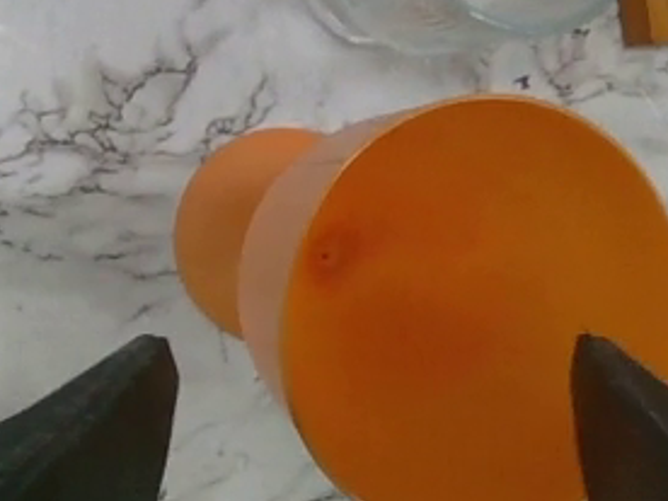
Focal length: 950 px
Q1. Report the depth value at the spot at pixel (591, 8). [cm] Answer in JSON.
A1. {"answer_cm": 23.0}

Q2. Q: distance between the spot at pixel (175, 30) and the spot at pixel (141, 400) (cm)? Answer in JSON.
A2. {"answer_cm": 20.4}

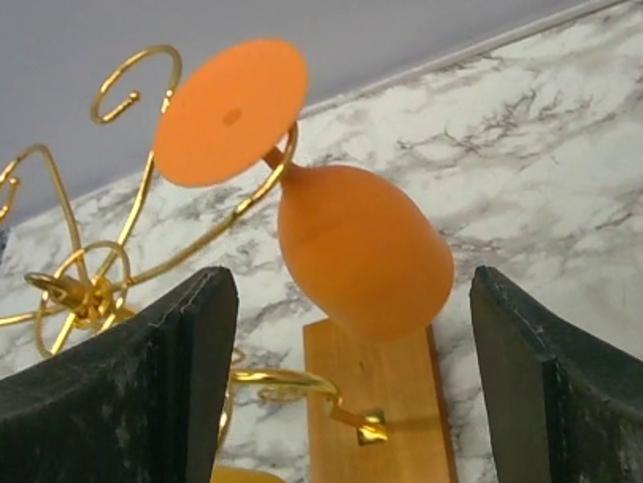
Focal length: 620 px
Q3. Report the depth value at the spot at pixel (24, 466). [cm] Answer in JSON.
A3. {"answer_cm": 6.4}

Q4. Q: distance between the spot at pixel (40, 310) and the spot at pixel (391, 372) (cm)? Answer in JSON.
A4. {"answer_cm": 30.5}

